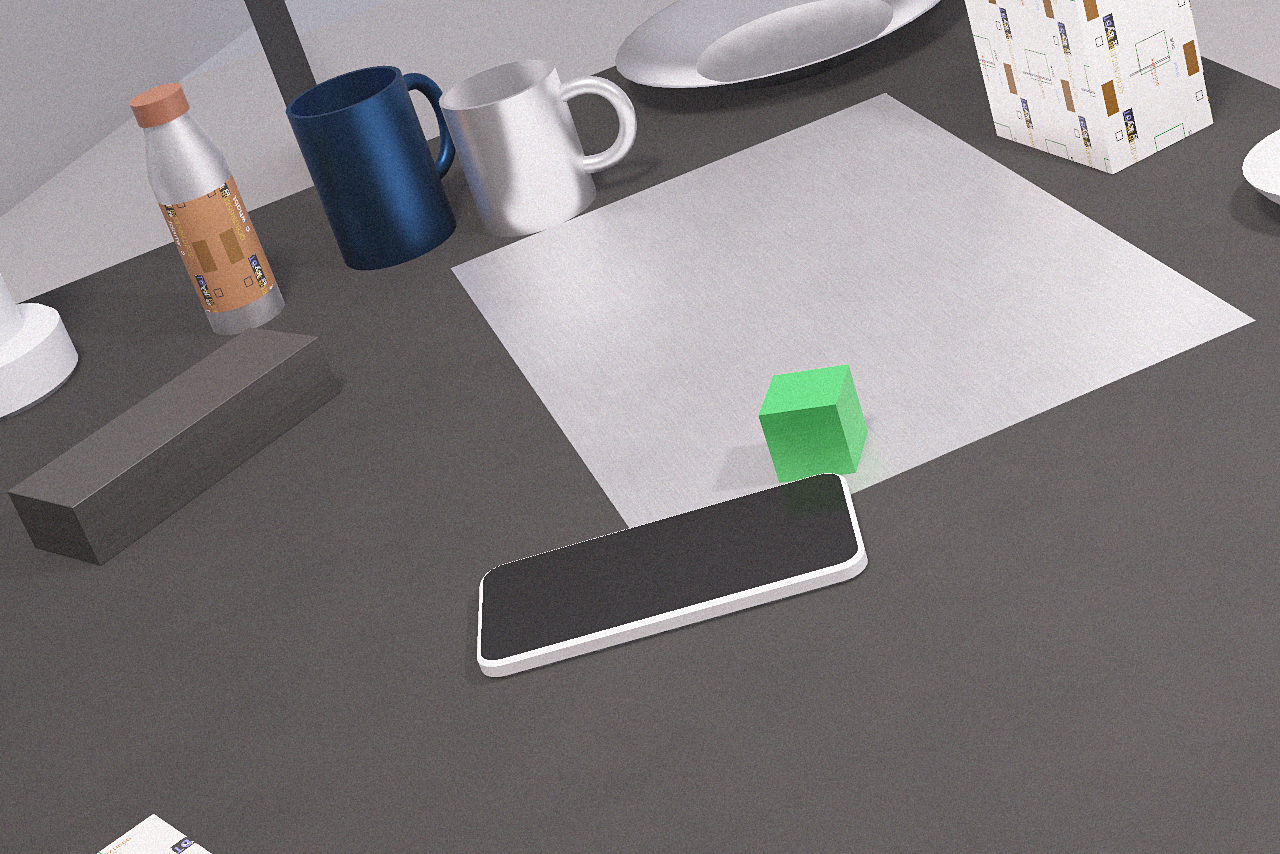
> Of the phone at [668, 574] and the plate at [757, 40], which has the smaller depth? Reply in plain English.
Should be the phone.
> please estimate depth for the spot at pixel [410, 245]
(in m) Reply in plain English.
The spot at pixel [410, 245] sits about 1.28 m away.
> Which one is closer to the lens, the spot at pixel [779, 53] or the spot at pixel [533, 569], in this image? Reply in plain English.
The spot at pixel [533, 569] is closest.
